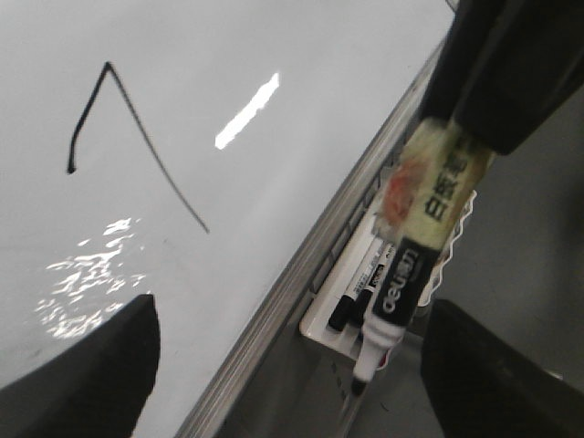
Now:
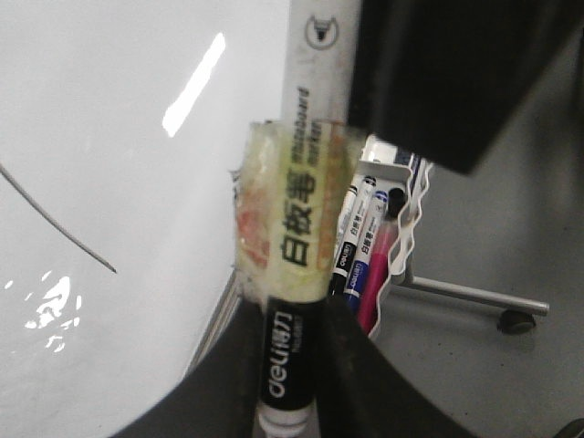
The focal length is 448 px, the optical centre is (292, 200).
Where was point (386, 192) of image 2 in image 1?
hidden
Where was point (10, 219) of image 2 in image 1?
[142, 174]
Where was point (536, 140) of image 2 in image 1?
[570, 216]
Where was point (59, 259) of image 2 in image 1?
[170, 213]
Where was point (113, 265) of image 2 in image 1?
[207, 227]
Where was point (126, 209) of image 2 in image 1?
[223, 186]
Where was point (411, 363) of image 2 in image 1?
[412, 414]
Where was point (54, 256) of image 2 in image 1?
[167, 210]
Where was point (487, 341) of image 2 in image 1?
hidden
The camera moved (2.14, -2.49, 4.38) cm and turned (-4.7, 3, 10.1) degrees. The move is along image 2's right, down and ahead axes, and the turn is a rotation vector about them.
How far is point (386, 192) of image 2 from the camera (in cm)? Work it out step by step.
Match in image 1: hidden, so can't triangulate
Depth: about 44.9 cm
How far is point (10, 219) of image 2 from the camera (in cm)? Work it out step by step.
Match in image 1: (142, 174)
Lens distortion: small
With the camera's turn undone = (142, 174) rotated by (4.7, -3, -10.1) degrees = (109, 166)
Disparity in x = 109 - 10 = 99 px
Pixels from centre = 109 - 292 = -183 px
Depth = (focal length * move right - pixels from centre * move ahead) / disparity = (448 * 2.14 - (-183) * 4.38) / 99 = (958.72 - (-801.54)) / 99 = 1760.26 / 99 = 17.8 cm
